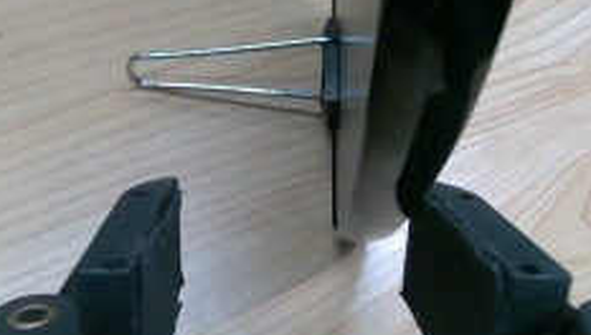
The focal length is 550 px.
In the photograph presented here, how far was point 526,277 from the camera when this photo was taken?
0.072m

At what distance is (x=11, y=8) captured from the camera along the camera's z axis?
0.215 meters

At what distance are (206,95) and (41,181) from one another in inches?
2.61

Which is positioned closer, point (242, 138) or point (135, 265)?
point (135, 265)

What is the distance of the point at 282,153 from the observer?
188mm

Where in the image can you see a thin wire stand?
(237, 69)

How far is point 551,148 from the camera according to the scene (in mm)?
213

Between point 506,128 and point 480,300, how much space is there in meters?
0.153

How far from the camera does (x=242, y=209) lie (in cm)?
16.9

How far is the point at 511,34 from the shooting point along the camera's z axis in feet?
0.854

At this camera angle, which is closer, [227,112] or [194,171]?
[194,171]

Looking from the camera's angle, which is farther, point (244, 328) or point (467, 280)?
point (244, 328)

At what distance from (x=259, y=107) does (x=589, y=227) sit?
11.7 centimetres

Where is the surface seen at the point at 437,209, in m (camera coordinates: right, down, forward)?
(0.023, 0.007, 0.091)

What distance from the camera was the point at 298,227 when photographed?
169mm

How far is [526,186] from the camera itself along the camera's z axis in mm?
197

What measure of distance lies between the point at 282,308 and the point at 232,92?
0.088m

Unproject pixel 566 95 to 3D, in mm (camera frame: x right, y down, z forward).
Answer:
(109, -29, 237)
